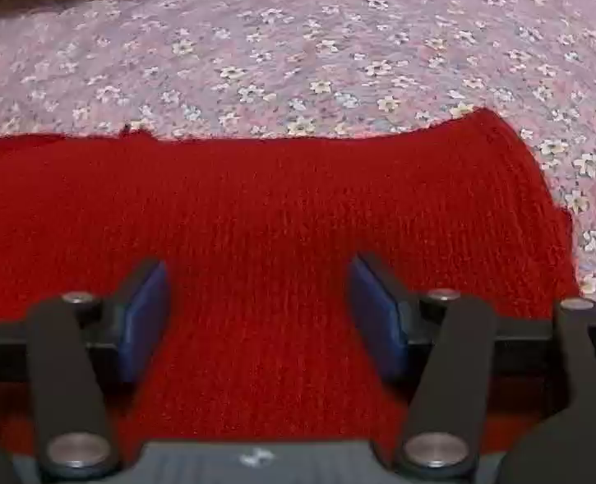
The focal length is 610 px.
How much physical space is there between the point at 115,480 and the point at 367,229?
11.4 centimetres

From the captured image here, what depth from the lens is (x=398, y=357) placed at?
105 mm

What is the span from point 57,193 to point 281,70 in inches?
6.10

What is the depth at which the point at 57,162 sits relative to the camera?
191 mm

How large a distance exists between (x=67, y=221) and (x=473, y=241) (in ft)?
0.369

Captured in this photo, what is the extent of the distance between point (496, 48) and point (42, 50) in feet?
0.859

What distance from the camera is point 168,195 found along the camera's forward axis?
0.176 metres

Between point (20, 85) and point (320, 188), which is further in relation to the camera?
point (20, 85)

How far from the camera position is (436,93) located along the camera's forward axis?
0.273 metres

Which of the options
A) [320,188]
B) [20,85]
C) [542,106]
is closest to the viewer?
[320,188]

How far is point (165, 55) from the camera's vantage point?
0.318m

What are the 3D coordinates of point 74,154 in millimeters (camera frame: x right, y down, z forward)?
(-76, -28, 197)

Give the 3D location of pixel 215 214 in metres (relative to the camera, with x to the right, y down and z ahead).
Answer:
(-0.022, -0.007, 0.168)

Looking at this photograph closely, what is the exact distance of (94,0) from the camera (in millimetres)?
376

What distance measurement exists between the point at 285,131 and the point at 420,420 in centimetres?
21.1

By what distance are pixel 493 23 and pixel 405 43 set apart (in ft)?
0.170

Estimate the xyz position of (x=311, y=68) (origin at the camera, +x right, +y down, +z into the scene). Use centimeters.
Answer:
(0.7, -8.6, 29.8)

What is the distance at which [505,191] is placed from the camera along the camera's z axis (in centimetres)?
16.8

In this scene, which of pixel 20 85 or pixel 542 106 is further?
pixel 20 85

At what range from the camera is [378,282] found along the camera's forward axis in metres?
0.122

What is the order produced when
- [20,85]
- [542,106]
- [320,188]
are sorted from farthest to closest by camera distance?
[20,85] → [542,106] → [320,188]

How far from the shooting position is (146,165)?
0.188 metres
